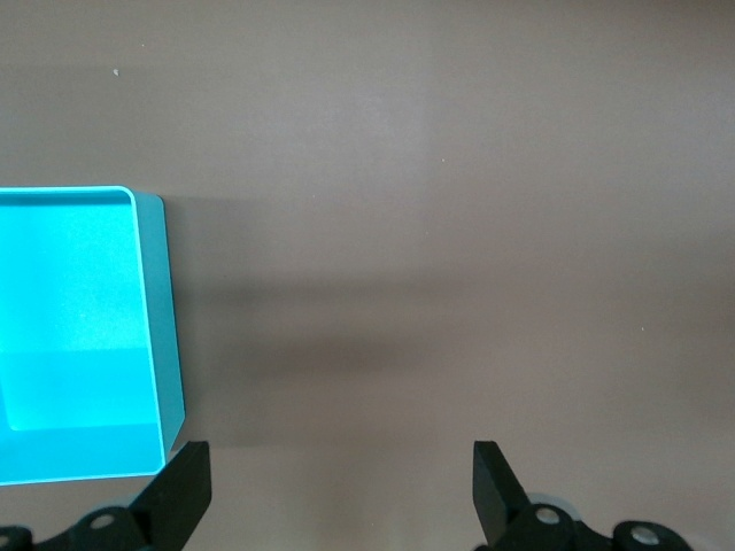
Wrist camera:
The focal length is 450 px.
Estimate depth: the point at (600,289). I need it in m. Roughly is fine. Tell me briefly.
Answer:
The point at (600,289) appears at a camera distance of 0.61 m.
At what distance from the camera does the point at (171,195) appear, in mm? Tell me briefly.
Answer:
The point at (171,195) has a depth from the camera of 534 mm.
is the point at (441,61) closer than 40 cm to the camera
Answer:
no
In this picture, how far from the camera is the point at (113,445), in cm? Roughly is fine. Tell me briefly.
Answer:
The point at (113,445) is at a depth of 54 cm.
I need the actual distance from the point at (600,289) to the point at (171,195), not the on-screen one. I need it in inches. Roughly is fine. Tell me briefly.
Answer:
The estimated distance from the point at (171,195) to the point at (600,289) is 23 in.
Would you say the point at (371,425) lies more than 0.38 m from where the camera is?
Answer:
yes
